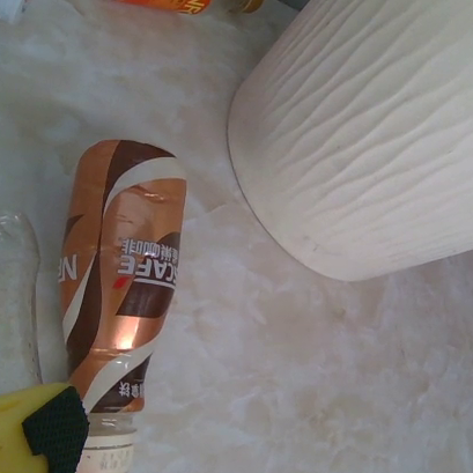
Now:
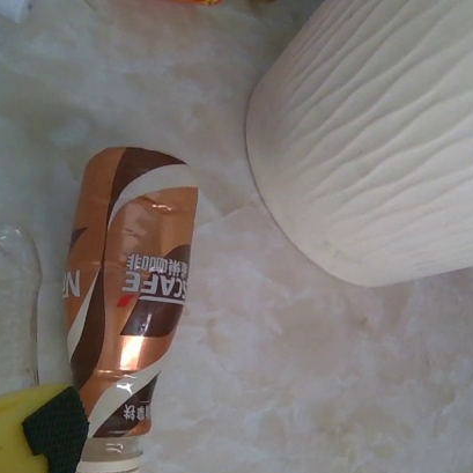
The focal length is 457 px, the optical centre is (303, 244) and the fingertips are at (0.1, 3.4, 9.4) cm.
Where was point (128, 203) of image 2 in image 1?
[123, 191]
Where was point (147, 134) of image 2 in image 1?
[135, 133]
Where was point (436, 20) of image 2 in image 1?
[405, 26]
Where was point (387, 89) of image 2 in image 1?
[362, 89]
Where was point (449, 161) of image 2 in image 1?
[419, 154]
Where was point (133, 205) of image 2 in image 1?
[127, 193]
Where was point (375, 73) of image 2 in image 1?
[350, 75]
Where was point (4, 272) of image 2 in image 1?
[4, 254]
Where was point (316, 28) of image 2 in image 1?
[294, 35]
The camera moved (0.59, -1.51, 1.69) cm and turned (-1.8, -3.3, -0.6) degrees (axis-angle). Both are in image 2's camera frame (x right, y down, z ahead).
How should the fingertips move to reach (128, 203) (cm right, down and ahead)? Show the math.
Same point in image 1: (123, 191)
Lens distortion: small
With the camera's turn undone = (123, 191) rotated by (1.8, 3.3, 0.6) degrees = (153, 176)
Parallax in y = 176 - 203 = -27 px
Pixels from centre = 176 - 244 = -68 px
Depth = (focal length * move down - pixels from centre * move ahead) / parallax = (457 * (-1.51) - (-68) * 1.69) / (-27) = (-690.07 - (-114.92)) / (-27) = -575.15 / (-27) = 21.3 cm
Right of the camera = (x - centre x) * depth / focal length = (128 - 303) * 21.3 / 457 = -8.2 cm
Down from the camera = (y - centre y) * depth / focal length = (203 - 244) * 21.3 / 457 = -1.9 cm
Offset = (right, down, depth) - fingertips = (-8.2, -1.9, 21.3) - (0.1, 3.4, 9.4) = (-8.3, -5.3, 11.9) cm
If I closed now, would that point be between the fingertips? no
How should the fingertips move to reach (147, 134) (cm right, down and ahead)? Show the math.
Same point in image 1: (135, 133)
Lens distortion: small
With the camera's turn undone = (135, 133) rotated by (1.8, 3.3, 0.6) degrees = (164, 118)
Parallax in x = 164 - 147 = 17 px
Pixels from centre = 164 - 303 = -139 px
Depth = (focal length * move right - pixels from centre * move ahead) / parallax = (457 * 0.59 - (-139) * 1.69) / 17 = (269.63 - (-234.91)) / 17 = 504.54 / 17 = 29.7 cm
Right of the camera = (x - centre x) * depth / focal length = (147 - 303) * 29.7 / 457 = -10.1 cm
Down from the camera = (y - centre y) * depth / focal length = (134 - 244) * 29.7 / 457 = -7.1 cm
Offset = (right, down, depth) - fingertips = (-10.1, -7.1, 29.7) - (0.1, 3.4, 9.4) = (-10.2, -10.5, 20.3) cm
If I closed now, would that point be between the fingertips? no
